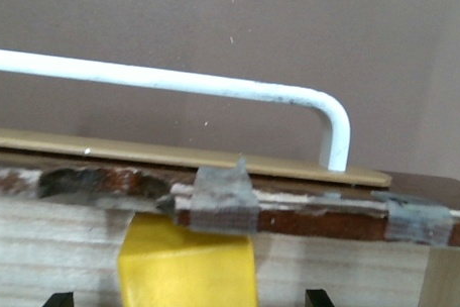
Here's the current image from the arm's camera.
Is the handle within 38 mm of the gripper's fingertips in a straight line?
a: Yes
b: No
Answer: b
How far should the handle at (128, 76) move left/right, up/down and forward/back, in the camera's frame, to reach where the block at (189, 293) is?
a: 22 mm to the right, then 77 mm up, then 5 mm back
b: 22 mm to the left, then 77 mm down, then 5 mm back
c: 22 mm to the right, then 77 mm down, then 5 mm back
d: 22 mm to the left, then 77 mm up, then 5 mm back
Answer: c
